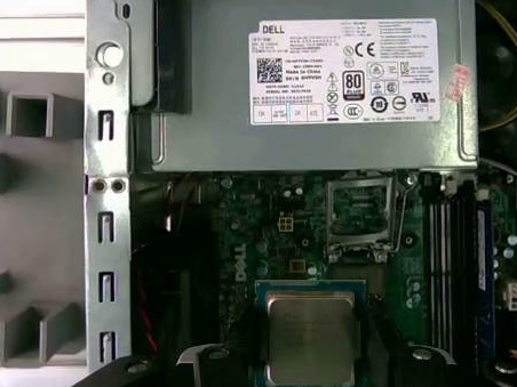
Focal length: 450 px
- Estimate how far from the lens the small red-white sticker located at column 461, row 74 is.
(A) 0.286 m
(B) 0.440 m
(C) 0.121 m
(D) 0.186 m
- (D) 0.186 m
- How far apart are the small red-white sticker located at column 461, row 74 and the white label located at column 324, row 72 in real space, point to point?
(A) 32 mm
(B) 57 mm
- (B) 57 mm
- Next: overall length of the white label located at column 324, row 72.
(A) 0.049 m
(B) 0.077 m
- (B) 0.077 m
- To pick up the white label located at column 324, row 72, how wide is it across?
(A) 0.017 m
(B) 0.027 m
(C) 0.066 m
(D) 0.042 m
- (D) 0.042 m
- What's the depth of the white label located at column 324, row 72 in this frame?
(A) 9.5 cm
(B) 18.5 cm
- (B) 18.5 cm
